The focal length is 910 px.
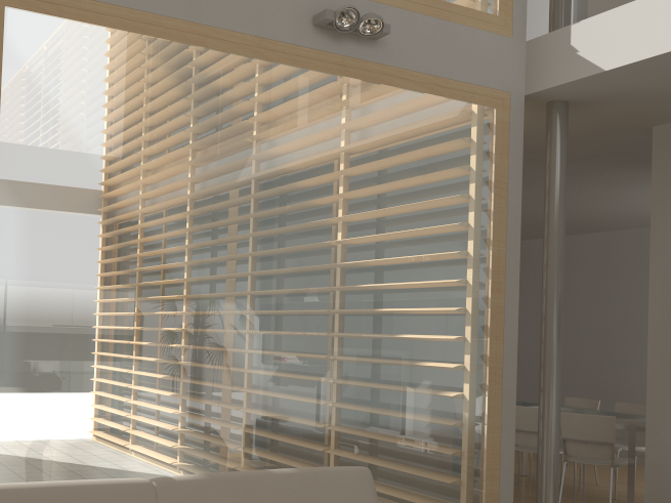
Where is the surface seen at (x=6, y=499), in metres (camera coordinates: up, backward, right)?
(-0.76, -2.75, -1.01)

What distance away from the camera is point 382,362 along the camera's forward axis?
176 inches

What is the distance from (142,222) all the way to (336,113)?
1.12 meters

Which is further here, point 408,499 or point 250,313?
point 408,499

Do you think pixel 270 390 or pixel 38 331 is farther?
pixel 270 390

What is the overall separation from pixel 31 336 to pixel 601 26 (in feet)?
10.1

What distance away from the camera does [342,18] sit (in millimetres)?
4357

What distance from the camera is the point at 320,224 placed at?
14.2 feet

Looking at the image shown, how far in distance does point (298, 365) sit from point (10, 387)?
1291 millimetres

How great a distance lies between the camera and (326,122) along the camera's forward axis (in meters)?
4.39

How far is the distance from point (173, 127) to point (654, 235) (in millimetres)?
3115

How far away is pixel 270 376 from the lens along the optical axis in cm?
415

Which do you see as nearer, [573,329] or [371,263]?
[371,263]

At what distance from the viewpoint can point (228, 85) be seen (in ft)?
13.6

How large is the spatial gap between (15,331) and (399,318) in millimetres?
1842

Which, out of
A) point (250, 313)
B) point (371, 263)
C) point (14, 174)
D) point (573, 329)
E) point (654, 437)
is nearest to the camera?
point (14, 174)

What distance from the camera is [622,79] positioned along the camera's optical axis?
184 inches

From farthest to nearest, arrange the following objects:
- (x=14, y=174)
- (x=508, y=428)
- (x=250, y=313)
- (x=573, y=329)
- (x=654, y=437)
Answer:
(x=573, y=329) → (x=654, y=437) → (x=508, y=428) → (x=250, y=313) → (x=14, y=174)

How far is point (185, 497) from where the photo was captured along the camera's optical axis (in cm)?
303

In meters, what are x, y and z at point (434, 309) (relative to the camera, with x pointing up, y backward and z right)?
(-0.30, -4.65, 0.51)

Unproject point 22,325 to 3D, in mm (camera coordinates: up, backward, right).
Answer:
(-293, -3600, -1243)

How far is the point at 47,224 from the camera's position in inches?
145

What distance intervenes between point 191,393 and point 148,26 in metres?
1.59
